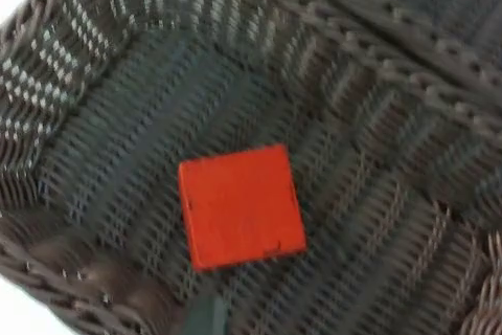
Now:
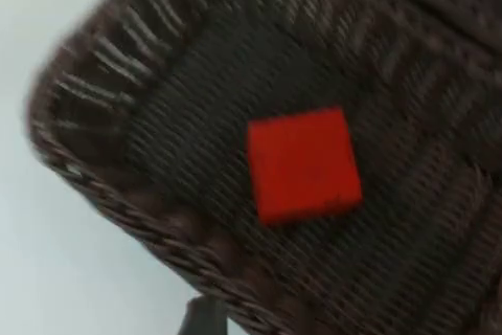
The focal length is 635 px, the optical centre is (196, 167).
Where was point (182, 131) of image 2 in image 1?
[104, 165]
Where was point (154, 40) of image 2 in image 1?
[72, 63]
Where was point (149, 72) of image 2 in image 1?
[66, 99]
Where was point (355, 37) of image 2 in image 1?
[298, 58]
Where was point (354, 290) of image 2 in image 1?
out of view
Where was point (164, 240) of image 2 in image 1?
[74, 303]
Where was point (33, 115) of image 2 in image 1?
out of view
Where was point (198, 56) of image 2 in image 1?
[122, 77]
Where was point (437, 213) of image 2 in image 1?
[391, 255]
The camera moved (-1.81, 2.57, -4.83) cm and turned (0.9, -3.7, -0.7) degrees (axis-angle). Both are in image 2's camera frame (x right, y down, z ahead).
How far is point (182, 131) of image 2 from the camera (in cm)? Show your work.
In image 1: (104, 165)
Lens distortion: small
Corrected for the turn = (104, 165) rotated by (-0.9, 3.7, 0.7) degrees = (146, 174)
Parallax in y = 174 − 131 = 43 px
Pixels from centre = 174 − 167 = 7 px
Depth = (focal length × move down − pixels from centre × move ahead) ÷ parallax = (635 × 2.57 − 7 × (-4.83)) ÷ 43 = (1631.95 − (-33.81)) ÷ 43 = 1665.76 ÷ 43 = 38.7 cm
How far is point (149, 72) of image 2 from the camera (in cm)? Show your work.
In image 1: (66, 99)
Lens distortion: small
Corrected for the turn = (66, 99) rotated by (-0.9, 3.7, 0.7) degrees = (109, 108)
Parallax in x = 109 − 149 = -40 px
Pixels from centre = 109 − 196 = -87 px
Depth = (focal length × move right − pixels from centre × move ahead) ÷ parallax = (635 × (-1.81) − (-87) × (-4.83)) ÷ (-40) = (-1149.35 − 420.21) ÷ (-40) = -1569.56 ÷ (-40) = 39.2 cm
